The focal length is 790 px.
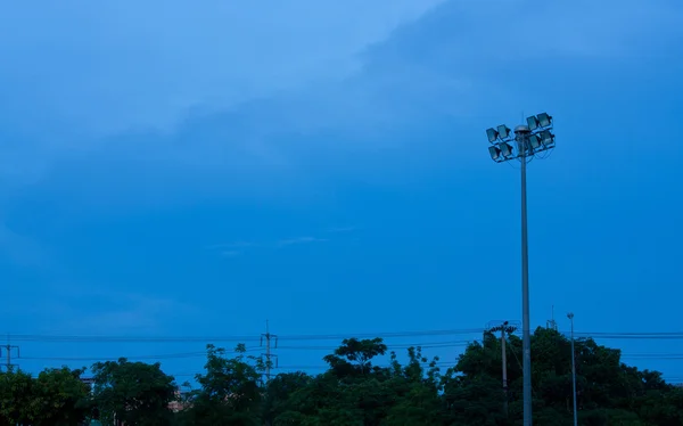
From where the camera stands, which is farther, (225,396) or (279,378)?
(279,378)

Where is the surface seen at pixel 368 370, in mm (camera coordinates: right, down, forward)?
(2094, 12339, 62156)

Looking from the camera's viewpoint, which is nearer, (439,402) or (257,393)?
(257,393)

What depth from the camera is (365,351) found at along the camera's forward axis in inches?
2442

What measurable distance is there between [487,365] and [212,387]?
76.7ft

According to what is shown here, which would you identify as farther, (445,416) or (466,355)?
(466,355)

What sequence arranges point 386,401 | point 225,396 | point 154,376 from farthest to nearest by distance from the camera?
point 386,401, point 154,376, point 225,396

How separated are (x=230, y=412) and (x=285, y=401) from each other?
19.6 metres

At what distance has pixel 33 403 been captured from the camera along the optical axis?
1644 inches

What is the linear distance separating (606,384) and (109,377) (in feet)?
103

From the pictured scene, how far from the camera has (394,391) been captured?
47.6 m

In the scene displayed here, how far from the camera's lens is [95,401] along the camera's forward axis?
3884 cm

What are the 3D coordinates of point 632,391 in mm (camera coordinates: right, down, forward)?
(20931, 12821, 57156)

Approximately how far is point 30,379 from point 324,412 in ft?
52.9

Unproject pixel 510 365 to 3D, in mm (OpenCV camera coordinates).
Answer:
(10862, 9765, 51031)

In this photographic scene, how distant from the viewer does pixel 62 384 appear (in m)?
42.7

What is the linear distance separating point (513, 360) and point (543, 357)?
1.97m

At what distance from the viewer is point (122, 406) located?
36.8 m

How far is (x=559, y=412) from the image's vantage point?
148 feet

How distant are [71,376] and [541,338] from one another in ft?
95.5

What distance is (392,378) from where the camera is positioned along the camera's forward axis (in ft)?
163

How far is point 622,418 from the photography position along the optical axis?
1794 inches

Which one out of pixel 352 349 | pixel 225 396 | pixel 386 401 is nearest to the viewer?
pixel 225 396
